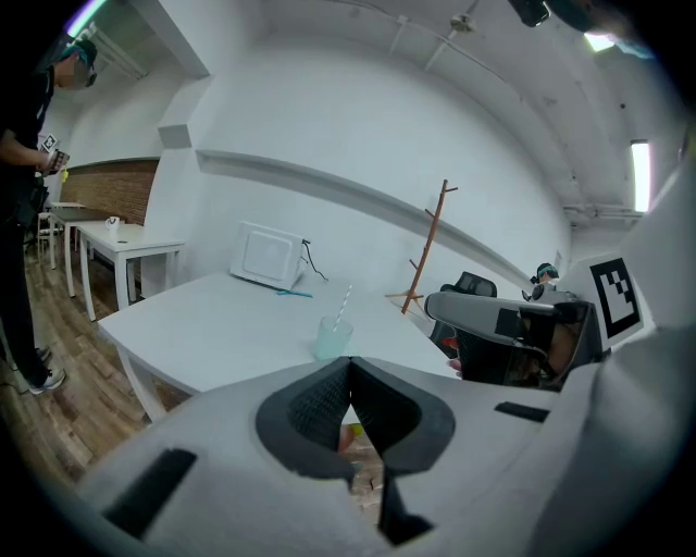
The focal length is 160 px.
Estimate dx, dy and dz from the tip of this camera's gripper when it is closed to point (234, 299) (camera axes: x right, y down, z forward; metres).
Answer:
(-0.394, 0.025, 0.380)

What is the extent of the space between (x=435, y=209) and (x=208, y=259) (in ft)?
6.381

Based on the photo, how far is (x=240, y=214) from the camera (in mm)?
1138

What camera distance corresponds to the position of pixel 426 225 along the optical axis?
1.341 m

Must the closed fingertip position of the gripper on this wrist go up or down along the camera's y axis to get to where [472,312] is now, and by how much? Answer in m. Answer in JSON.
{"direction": "up", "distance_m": 0.027}

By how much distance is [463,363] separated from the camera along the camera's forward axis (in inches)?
4.90

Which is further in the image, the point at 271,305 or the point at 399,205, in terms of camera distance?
the point at 399,205

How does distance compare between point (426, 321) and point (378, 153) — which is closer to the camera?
point (378, 153)

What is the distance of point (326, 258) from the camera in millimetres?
1289

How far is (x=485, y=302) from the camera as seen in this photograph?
9.8cm

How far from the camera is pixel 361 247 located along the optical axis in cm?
130.7

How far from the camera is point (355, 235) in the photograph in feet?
4.211

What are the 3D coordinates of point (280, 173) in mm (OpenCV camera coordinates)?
(-539, -820, 1120)

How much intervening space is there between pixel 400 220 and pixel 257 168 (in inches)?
49.77

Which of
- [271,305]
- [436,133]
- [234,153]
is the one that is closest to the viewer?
[271,305]

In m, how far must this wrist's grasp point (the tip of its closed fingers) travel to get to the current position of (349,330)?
0.266

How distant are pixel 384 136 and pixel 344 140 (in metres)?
0.319

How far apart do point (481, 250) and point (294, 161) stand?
190.2 centimetres

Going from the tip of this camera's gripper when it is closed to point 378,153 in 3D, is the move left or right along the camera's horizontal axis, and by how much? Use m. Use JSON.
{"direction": "right", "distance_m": 0.221}

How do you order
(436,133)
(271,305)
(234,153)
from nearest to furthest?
(271,305) → (234,153) → (436,133)

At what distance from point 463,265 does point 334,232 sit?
1293 millimetres

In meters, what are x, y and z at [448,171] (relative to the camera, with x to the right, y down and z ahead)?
(0.856, -0.901, 1.128)

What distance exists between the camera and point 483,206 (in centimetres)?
122.5

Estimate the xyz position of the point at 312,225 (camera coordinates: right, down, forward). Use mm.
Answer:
(-275, -398, 1229)

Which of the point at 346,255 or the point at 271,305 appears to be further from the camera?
the point at 346,255

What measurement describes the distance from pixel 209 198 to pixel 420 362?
179.8cm

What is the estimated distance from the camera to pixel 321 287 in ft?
3.179
